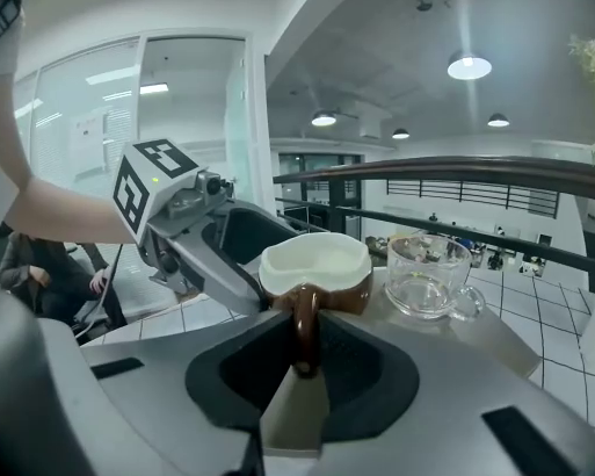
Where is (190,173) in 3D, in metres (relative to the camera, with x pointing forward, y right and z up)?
(0.151, -0.105, 0.061)

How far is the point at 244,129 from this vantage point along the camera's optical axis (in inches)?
54.16

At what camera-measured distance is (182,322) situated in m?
0.227

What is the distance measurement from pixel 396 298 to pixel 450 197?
21.802ft

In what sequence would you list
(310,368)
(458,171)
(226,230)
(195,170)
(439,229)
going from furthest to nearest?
(439,229) → (458,171) → (226,230) → (195,170) → (310,368)

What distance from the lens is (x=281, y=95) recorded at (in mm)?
3338

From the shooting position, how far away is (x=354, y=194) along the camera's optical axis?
6.473 meters

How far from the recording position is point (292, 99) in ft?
11.612

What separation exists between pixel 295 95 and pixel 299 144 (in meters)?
1.307

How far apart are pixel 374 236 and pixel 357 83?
554.8 cm

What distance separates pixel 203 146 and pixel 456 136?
676.3 centimetres

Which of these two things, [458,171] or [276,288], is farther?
[458,171]

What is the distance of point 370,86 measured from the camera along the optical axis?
3146mm

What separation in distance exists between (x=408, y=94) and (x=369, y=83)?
4.351ft

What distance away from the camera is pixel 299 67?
8.161 feet

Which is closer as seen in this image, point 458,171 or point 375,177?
point 458,171

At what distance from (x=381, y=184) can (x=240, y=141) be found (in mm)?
6421

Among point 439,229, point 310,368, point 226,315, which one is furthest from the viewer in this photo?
point 439,229

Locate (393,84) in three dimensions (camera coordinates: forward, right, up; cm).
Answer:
(294.0, 225.9, 364.6)

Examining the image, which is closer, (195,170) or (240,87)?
(195,170)

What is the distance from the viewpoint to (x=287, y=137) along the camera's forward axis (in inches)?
162.72

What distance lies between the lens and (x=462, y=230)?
1.389ft

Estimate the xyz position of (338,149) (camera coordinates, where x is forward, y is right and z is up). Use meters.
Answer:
(5.188, 1.303, 2.883)
